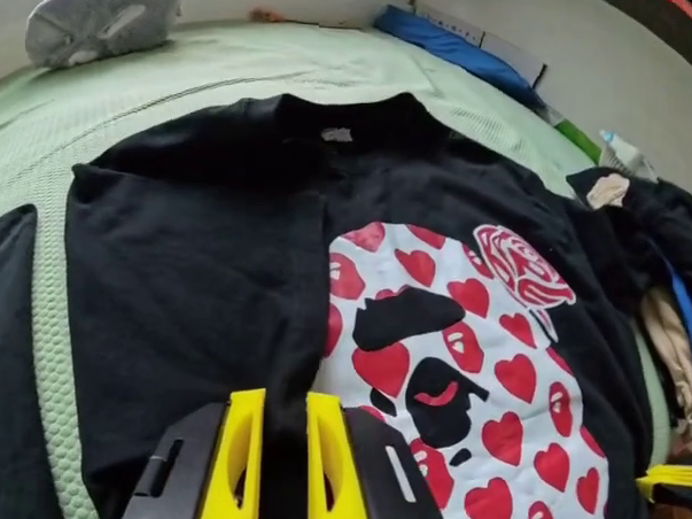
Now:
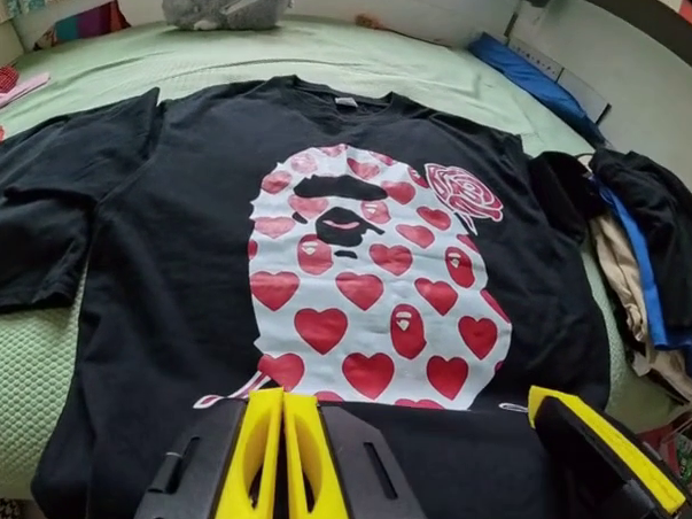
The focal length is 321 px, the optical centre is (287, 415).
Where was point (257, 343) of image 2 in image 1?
out of view
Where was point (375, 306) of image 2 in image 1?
out of view
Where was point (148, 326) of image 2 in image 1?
out of view
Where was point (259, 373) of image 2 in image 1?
out of view
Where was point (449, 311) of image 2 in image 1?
[566, 481]
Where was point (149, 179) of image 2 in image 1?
[110, 390]
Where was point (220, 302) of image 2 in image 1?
out of view
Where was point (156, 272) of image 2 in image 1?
out of view
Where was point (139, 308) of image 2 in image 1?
out of view
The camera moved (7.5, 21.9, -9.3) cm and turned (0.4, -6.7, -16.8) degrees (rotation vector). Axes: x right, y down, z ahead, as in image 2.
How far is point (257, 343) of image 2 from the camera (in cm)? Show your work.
In image 1: out of view, so can't triangulate
Estimated depth ≈ 25.6 cm
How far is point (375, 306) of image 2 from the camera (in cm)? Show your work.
In image 1: out of view, so can't triangulate
Estimated depth ≈ 26.4 cm
